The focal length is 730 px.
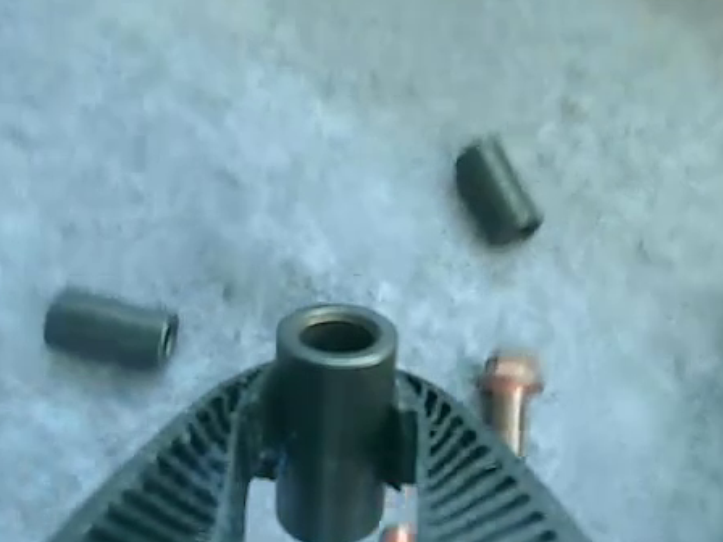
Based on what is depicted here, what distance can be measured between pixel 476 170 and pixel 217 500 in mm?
177

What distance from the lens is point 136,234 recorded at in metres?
0.24

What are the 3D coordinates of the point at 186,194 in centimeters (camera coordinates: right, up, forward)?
(-5.9, 2.6, 24.6)

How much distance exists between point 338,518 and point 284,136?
16.8 cm

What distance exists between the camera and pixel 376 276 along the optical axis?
0.24m

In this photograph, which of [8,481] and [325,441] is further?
[8,481]

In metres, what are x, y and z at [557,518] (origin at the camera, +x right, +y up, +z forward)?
(0.024, -0.030, 0.090)

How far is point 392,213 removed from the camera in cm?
25.2

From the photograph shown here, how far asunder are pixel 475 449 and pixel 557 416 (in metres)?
0.13

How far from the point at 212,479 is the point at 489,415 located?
13.7 centimetres

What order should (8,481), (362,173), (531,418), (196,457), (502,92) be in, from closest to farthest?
(196,457) → (8,481) → (531,418) → (362,173) → (502,92)

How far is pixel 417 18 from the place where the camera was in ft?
0.96

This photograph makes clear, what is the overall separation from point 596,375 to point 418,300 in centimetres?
6.1

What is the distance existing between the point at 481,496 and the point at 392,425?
0.02 metres

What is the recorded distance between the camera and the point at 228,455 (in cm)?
10.1

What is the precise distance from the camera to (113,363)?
0.22 meters

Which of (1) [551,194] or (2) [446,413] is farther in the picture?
(1) [551,194]

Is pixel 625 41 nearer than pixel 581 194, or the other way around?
pixel 581 194

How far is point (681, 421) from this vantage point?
22.9cm

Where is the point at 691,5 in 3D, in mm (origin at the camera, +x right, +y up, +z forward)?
(143, 115, 312)

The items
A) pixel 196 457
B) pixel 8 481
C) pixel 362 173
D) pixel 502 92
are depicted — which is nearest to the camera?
pixel 196 457

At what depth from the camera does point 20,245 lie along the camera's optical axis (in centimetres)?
23.3

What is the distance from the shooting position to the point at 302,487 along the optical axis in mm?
119
